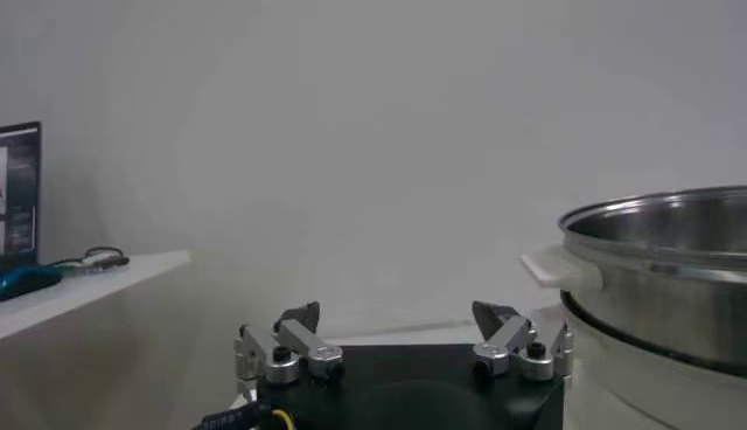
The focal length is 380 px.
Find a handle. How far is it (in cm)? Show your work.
Pixel: (558, 270)
Endpoints: (520, 260), (600, 274)
Apparent span = sqrt((600 - 520)^2 + (274 - 260)^2) = 81 px
Actual span: about 7.0 cm
Distance = focal length * actual span / apparent span = 380 * 7.0 / 81 = 32.8 cm
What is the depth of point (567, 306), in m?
0.337
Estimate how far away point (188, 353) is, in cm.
75.7
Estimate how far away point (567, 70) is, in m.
0.613
